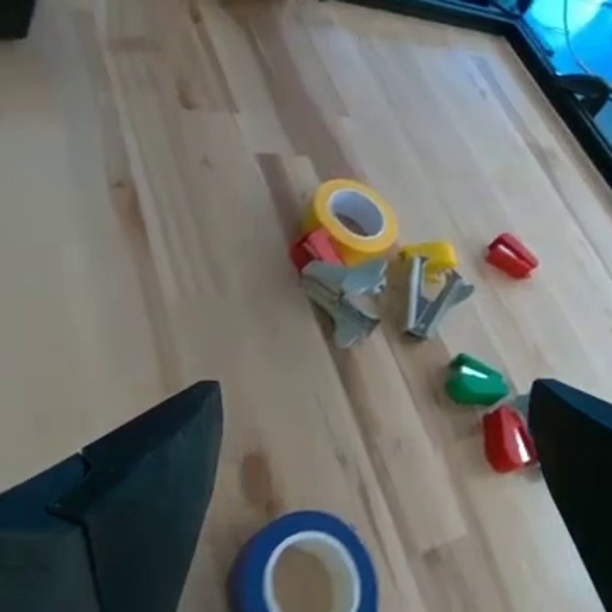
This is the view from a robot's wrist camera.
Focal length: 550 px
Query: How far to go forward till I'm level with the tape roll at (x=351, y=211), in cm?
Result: 29.1
